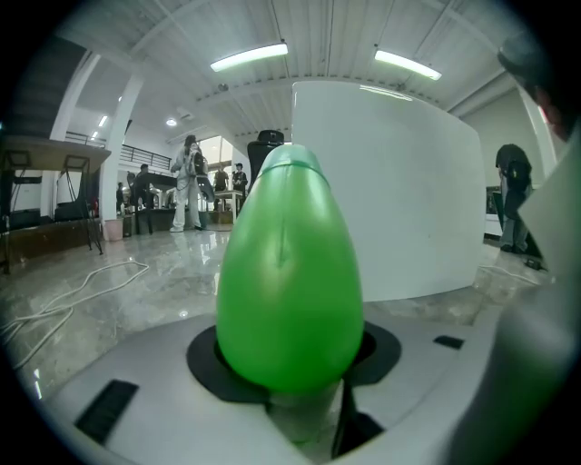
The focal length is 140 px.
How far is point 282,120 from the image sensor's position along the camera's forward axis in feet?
10.51

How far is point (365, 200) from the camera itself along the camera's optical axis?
0.28 metres

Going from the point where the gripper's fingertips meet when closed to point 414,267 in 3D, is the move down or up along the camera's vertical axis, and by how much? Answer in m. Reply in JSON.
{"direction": "down", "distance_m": 0.035}

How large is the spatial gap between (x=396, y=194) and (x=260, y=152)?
4.748 ft

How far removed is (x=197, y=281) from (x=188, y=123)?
851.3 centimetres

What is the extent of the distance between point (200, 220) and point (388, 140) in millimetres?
2634

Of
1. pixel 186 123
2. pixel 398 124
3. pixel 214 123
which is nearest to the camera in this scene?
pixel 398 124

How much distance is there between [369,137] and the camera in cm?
24.9

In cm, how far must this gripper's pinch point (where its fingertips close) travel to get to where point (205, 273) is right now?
49.5

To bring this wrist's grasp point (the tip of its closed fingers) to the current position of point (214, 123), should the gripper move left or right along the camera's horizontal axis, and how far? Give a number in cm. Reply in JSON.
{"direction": "left", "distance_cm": 210.6}

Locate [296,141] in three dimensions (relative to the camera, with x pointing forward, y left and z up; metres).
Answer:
(0.278, -0.010, 0.209)

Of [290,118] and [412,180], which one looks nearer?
[412,180]

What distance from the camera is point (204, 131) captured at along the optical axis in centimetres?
539.4

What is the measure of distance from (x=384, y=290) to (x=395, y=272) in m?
0.05

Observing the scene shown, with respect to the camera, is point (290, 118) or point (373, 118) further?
point (290, 118)

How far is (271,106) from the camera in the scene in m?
2.63

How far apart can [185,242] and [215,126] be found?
3782 mm

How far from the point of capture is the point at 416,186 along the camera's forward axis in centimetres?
24.8

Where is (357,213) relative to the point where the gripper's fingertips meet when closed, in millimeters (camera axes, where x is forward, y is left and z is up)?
(175, -136, 96)

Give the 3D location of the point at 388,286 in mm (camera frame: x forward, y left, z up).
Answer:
(294, -247, -137)

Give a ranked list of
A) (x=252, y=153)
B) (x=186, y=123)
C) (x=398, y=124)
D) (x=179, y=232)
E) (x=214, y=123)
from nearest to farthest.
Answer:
(x=398, y=124) < (x=252, y=153) < (x=179, y=232) < (x=214, y=123) < (x=186, y=123)

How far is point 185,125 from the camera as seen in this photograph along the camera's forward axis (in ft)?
15.56

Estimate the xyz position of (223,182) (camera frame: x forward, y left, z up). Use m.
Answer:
(4.263, 2.348, 1.754)

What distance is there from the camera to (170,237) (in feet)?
4.04

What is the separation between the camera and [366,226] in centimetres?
28.6

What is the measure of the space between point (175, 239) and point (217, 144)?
6.92 m
